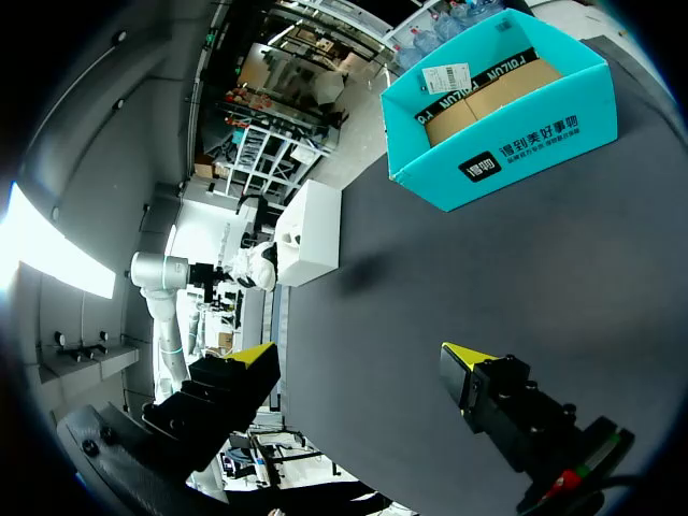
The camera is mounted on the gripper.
Question: Please report the distance between the lens and the white shoebox at (313, 230). (in inches)
Answer: ~27.7 in

Question: From this vantage point, how far off is the surface at (442, 321) (inches)?
Answer: ~15.2 in

Question: How far do you reckon the surface at (338, 258) is from the white shoebox at (313, 230) (inches)?
Answer: ~4.8 in

Question: which is nearer, the surface at (513, 153) or the surface at (266, 334)
Answer: the surface at (513, 153)

